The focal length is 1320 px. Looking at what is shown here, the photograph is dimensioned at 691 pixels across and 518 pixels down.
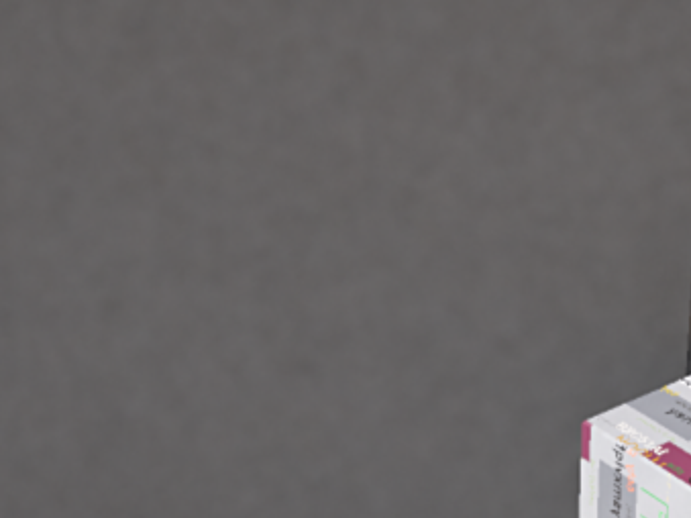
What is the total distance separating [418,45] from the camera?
1.350ft

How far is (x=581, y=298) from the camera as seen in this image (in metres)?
0.412

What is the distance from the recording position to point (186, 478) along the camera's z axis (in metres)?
0.555

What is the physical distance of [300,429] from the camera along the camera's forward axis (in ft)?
1.659

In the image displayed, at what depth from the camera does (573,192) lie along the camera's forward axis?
0.399 meters

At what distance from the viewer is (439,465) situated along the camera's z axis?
1.550 ft

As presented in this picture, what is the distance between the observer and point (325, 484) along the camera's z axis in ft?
1.671
